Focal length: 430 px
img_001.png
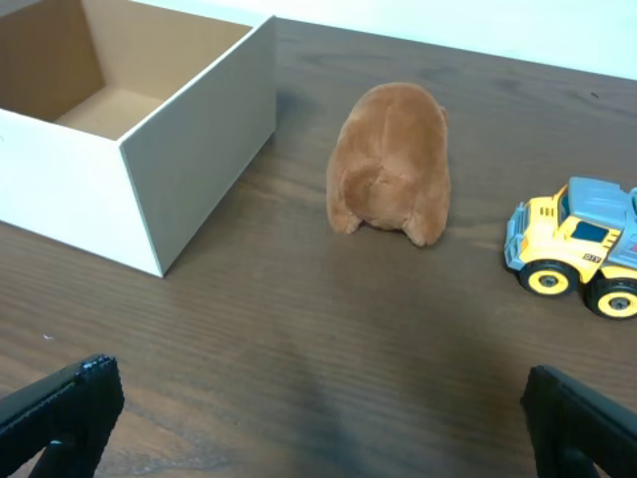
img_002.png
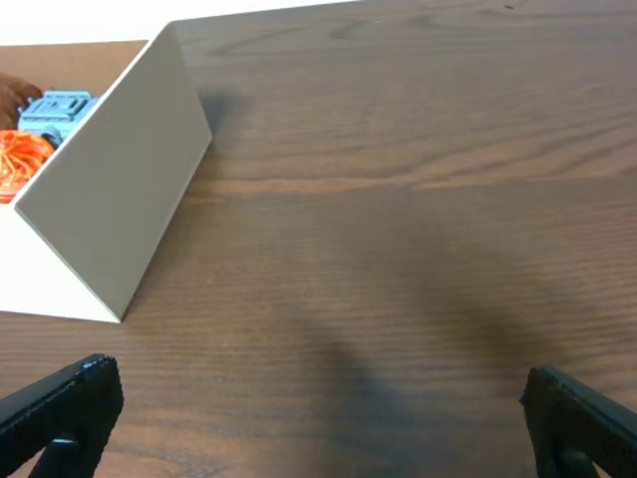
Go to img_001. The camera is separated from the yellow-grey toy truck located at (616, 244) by 24.3 cm.
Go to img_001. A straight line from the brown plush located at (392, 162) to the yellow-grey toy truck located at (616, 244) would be 13.6 cm long.
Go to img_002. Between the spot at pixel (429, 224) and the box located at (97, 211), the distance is 20.1 cm.
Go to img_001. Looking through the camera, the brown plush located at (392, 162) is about 26.6 cm away.
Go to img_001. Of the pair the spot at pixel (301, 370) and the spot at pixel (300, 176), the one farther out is the spot at pixel (300, 176).
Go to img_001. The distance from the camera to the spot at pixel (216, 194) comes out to 31.0 cm.
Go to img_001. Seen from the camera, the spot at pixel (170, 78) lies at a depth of 39.1 cm.
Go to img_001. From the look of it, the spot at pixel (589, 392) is 7.9 cm from the camera.
